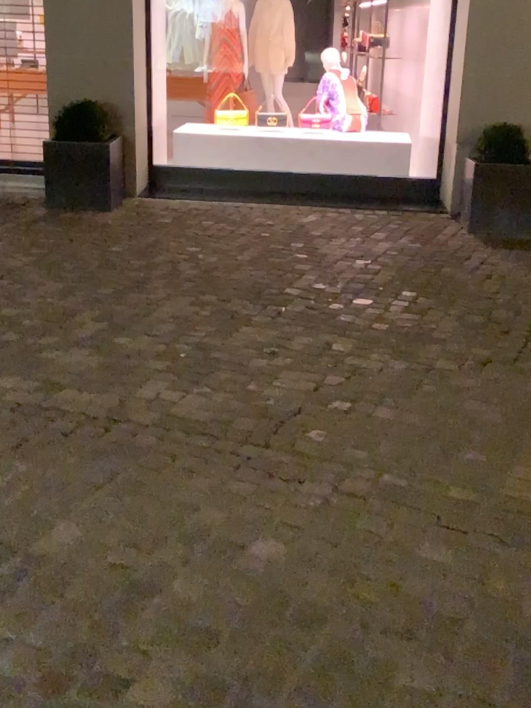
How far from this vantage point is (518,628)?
226 centimetres

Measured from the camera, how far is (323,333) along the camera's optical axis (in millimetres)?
4373

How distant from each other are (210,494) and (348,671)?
918 mm

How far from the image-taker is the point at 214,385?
375 centimetres

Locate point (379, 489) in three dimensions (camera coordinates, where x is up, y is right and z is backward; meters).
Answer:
(-0.43, 0.37, -2.95)

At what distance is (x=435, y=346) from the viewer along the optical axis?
166 inches

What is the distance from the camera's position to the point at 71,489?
2.88m

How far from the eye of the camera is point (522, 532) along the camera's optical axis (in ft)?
8.86

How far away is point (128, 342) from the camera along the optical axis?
4218 millimetres

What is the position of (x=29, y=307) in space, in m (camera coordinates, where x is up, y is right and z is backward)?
(0.23, -1.19, -4.67)

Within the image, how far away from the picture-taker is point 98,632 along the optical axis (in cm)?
220

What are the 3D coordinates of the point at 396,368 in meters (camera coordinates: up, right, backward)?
(-0.06, 0.57, -3.97)

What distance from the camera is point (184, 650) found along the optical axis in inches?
84.5
